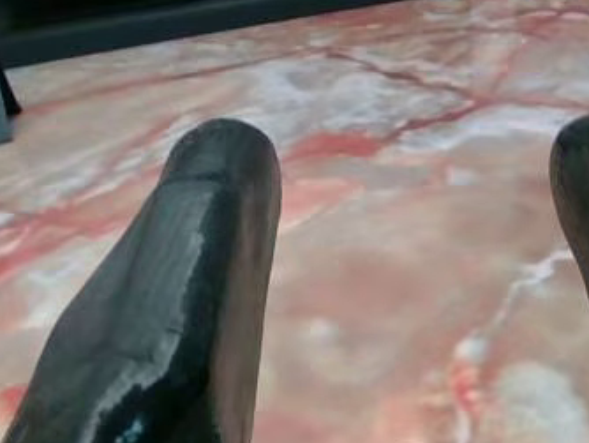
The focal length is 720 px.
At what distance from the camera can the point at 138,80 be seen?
2.206 feet

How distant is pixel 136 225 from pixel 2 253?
36.9 centimetres

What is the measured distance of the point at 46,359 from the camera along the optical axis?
0.064 m

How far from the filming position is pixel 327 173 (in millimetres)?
434

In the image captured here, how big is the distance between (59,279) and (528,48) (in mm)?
427

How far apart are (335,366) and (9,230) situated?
0.799 feet

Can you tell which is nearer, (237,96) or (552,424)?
(552,424)

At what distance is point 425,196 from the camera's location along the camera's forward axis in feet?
1.282

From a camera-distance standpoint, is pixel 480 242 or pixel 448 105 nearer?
pixel 480 242

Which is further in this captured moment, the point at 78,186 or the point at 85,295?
the point at 78,186

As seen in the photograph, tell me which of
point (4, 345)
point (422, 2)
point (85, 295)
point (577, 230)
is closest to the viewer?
point (85, 295)

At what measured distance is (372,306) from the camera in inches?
12.41

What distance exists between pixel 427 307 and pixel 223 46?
505 millimetres

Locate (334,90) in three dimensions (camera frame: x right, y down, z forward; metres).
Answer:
(0.031, -0.105, 0.561)

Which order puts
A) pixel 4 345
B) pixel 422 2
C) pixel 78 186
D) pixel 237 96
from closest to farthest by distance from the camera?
pixel 4 345, pixel 78 186, pixel 237 96, pixel 422 2

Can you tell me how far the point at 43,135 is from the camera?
57.4 cm

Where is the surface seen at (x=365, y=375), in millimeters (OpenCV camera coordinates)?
(27, 59, 280)

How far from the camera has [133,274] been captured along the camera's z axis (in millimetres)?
65

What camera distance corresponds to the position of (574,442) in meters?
0.238

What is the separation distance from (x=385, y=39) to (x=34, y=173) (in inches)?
13.85

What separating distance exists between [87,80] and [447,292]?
19.76 inches

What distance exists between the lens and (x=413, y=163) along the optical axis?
1.407 feet

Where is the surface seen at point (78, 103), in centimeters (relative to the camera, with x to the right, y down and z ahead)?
(-19.8, -10.8, 63.7)
